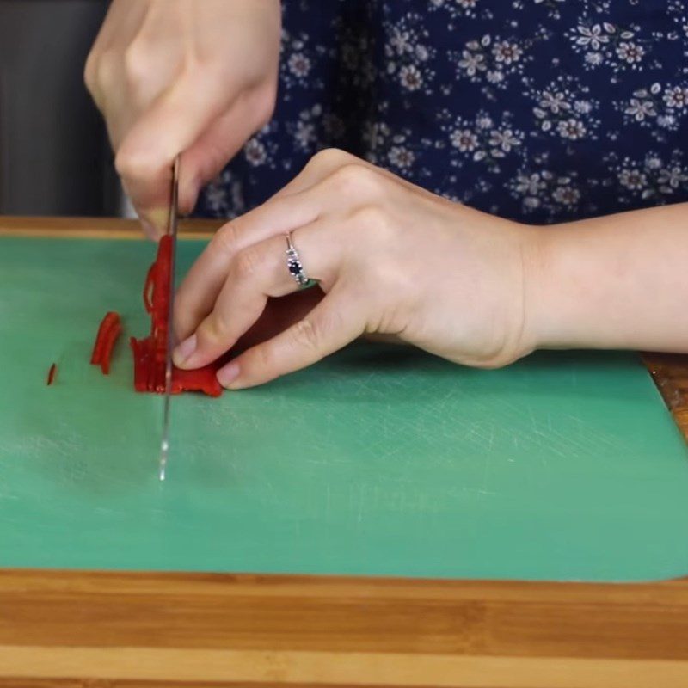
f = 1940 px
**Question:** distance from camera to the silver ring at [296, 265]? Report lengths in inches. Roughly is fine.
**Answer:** 28in

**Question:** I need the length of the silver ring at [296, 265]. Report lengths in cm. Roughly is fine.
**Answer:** 2cm

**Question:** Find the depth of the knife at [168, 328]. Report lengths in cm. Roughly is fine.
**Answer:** 71cm

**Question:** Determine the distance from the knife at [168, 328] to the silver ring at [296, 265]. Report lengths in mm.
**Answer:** 53mm

